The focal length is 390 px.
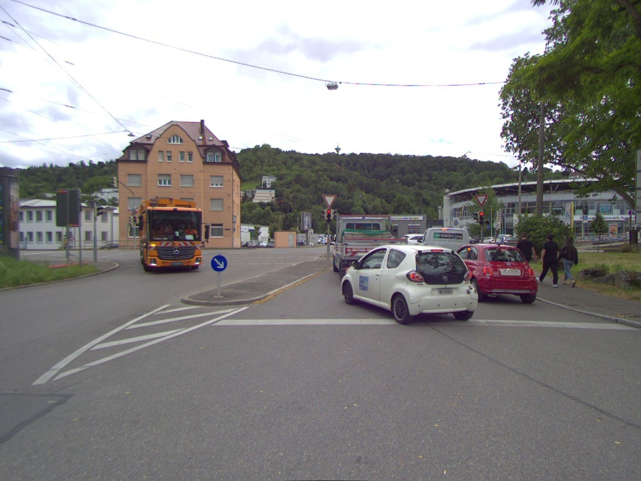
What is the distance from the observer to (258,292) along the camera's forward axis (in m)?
10.4

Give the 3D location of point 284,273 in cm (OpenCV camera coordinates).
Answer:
(-136, 119, 1498)

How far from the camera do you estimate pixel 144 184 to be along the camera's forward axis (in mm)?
55529

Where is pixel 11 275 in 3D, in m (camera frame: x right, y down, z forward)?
(-10.70, 1.18, 13.92)

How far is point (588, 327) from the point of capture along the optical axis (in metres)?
7.41

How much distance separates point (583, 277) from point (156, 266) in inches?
715

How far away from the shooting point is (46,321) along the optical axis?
7398 millimetres

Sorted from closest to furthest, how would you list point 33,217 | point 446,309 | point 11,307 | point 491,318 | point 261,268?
1. point 446,309
2. point 491,318
3. point 11,307
4. point 261,268
5. point 33,217

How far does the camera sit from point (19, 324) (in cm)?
723

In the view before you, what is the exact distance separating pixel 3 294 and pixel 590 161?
1070 inches

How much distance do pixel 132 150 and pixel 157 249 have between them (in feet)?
146

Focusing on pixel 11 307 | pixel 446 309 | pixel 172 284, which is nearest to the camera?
pixel 446 309

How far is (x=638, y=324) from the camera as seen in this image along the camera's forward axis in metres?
7.82

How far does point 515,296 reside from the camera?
10964mm

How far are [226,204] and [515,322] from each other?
52659 millimetres

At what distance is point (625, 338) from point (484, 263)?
149 inches

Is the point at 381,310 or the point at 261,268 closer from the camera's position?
the point at 381,310

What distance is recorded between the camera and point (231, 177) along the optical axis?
201ft

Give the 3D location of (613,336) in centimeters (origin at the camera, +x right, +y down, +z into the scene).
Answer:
(516, 161, 681)

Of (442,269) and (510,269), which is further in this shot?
(510,269)

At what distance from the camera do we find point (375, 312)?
8326 millimetres

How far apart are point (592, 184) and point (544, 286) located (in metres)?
18.3

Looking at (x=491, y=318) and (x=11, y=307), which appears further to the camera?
(x=11, y=307)
